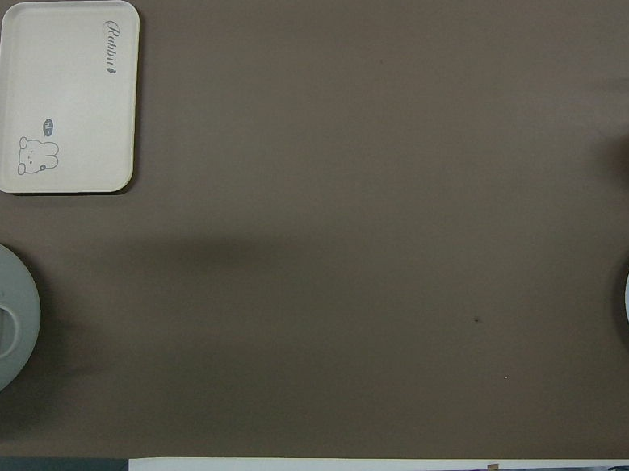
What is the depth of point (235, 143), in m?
0.869
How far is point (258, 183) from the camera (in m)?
0.855
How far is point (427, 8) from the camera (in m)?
0.889
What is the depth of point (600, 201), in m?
0.853
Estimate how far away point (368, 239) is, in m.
0.848
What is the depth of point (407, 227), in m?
0.849
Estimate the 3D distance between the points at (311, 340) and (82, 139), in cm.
47.0
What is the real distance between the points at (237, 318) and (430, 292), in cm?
29.5
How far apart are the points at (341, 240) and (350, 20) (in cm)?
35.2
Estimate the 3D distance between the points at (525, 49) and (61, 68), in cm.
73.9
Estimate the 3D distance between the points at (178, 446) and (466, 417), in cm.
42.7
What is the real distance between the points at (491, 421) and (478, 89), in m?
0.503
